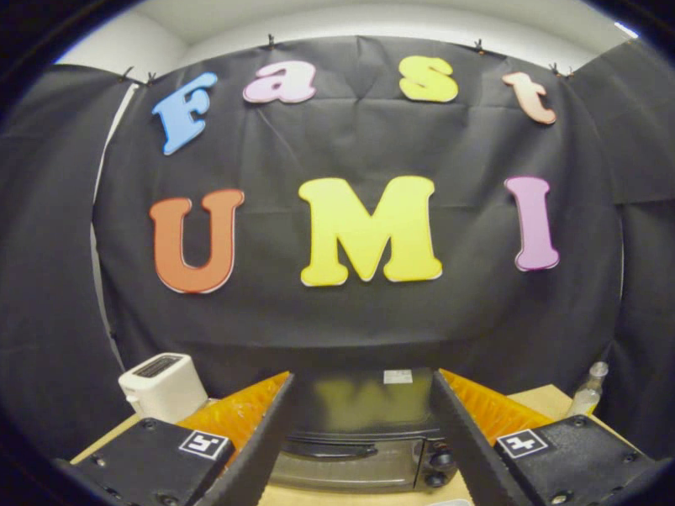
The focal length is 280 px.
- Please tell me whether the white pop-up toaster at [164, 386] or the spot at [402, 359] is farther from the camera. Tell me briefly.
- The spot at [402, 359], I'd say.
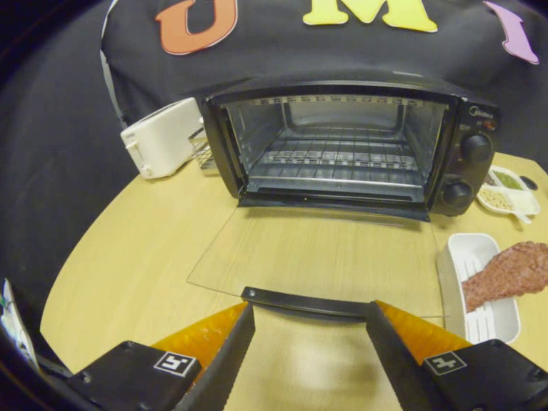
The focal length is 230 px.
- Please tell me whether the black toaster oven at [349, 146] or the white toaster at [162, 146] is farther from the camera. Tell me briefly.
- The white toaster, I'd say.
